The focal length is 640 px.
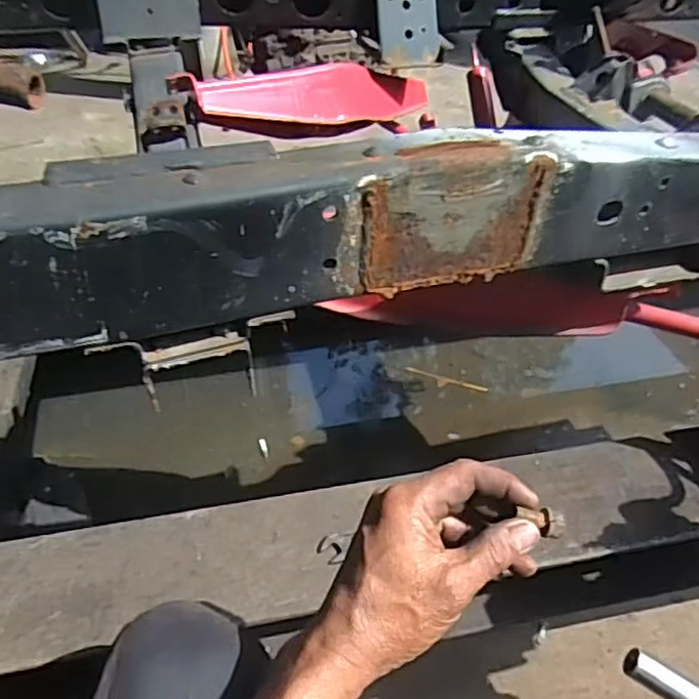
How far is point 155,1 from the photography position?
960 millimetres

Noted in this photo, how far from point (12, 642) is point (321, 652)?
1.256 ft

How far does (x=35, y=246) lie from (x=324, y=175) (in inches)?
7.10

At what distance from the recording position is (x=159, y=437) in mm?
1211

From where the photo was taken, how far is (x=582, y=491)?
679 millimetres

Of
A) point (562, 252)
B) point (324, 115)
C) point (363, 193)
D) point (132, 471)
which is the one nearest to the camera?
point (363, 193)

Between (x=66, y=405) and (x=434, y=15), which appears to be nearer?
(x=434, y=15)

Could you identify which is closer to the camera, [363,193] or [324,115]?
[363,193]

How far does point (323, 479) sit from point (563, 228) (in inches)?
29.81

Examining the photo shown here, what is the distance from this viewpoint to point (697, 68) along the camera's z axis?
2.29 metres

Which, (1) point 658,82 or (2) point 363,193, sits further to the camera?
(1) point 658,82

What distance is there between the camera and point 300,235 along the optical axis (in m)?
0.43

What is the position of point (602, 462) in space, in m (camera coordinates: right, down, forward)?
(0.276, 0.124, 0.704)

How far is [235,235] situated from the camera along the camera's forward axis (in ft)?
1.36

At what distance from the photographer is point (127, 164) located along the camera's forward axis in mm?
413

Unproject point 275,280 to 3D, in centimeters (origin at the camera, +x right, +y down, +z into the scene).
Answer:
(-5.2, -4.8, 44.7)

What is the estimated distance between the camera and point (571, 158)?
47.4 cm

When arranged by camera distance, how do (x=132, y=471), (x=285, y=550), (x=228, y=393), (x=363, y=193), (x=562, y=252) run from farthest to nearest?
(x=228, y=393) > (x=132, y=471) > (x=285, y=550) > (x=562, y=252) > (x=363, y=193)

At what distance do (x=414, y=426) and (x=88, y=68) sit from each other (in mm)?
1879

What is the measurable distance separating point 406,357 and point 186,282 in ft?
3.20

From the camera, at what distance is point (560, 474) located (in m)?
0.69

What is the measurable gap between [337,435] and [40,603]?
0.69 m

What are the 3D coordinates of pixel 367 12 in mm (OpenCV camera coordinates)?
(29, -538, 1028)
